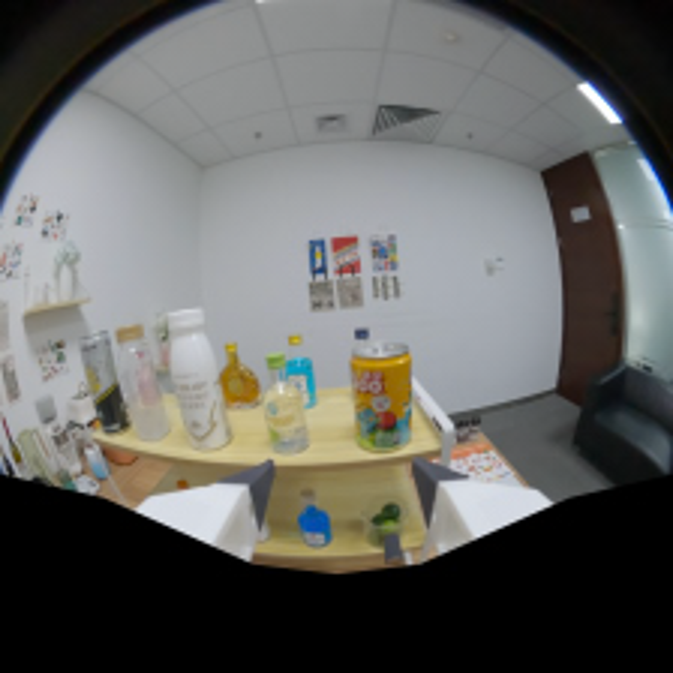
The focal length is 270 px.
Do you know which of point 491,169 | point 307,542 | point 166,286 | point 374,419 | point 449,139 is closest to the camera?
point 374,419

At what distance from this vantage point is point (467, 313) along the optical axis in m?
2.038

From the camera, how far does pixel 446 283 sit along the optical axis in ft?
6.554

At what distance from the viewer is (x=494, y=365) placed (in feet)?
6.941

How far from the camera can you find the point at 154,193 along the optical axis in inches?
47.97

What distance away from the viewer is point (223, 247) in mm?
1949

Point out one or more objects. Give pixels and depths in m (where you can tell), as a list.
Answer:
- white bottle [196,383]: 0.227 m
- wooden table [322,446]: 0.248 m
- yellow can [383,398]: 0.214 m
- clear bottle [286,416]

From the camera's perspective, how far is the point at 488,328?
2059mm

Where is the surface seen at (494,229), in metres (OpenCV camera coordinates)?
(1.420, -0.980, 1.905)

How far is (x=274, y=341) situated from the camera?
2.077 meters

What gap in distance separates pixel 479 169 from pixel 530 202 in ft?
2.206

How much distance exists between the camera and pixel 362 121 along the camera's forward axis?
4.866 ft

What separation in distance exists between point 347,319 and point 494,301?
4.363 feet

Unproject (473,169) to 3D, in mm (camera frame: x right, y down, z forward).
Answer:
(1268, -1570, 1803)

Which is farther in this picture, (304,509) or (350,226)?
(350,226)

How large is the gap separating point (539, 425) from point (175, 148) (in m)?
3.856

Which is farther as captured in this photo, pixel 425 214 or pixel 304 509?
pixel 425 214

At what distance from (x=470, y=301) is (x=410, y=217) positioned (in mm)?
866
